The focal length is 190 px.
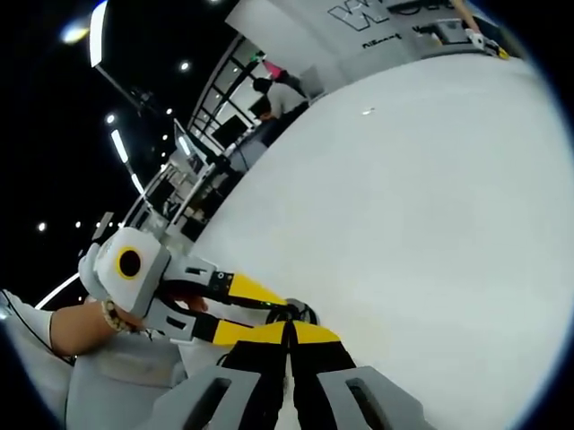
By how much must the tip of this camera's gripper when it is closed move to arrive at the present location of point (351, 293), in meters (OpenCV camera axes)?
(0.043, -0.013, 0.007)

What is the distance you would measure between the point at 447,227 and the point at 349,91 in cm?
76.5

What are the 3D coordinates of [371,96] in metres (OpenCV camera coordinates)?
(0.231, -0.372, 0.398)

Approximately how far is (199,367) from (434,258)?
0.926 feet

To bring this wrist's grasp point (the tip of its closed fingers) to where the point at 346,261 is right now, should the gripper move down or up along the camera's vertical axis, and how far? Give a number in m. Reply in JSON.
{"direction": "up", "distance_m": 0.034}

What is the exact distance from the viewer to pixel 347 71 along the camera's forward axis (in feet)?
2.519

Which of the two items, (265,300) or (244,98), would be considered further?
(244,98)

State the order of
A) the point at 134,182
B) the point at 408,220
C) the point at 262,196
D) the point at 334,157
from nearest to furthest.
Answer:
the point at 408,220
the point at 334,157
the point at 262,196
the point at 134,182

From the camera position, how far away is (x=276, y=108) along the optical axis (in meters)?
1.714

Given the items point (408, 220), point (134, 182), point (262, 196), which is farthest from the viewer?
point (134, 182)

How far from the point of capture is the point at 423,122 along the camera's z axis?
19.1 cm

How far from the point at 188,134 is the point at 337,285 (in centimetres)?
69.1

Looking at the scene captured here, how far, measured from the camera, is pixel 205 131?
4280 mm

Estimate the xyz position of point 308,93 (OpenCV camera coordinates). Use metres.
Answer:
(0.228, -1.640, 1.861)

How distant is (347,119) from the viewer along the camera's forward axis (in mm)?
380

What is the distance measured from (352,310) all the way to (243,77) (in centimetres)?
401.2

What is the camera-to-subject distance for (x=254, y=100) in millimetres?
3121

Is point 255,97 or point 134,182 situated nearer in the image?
point 255,97

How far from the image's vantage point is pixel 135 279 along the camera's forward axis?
4.66 inches

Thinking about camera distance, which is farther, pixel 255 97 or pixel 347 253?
pixel 255 97

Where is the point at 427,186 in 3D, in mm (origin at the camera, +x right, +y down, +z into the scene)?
(128, -39, 138)

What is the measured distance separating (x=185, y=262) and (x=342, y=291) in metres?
0.146

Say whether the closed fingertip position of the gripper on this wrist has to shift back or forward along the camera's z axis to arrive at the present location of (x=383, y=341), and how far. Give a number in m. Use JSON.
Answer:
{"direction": "back", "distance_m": 0.032}

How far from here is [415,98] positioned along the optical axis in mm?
243

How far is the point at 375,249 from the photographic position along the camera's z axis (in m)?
0.143

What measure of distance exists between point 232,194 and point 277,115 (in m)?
1.614

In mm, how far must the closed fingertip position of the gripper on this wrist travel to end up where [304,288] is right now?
44
